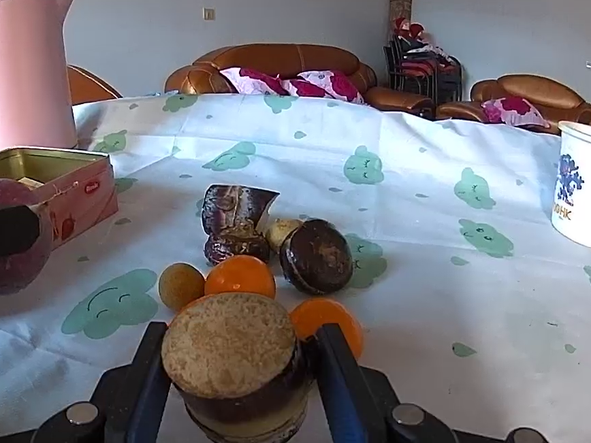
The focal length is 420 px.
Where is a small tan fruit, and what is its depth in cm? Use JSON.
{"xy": [180, 285], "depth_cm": 21.5}
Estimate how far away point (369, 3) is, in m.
3.840
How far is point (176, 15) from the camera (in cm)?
269.0
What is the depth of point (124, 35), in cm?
252.1
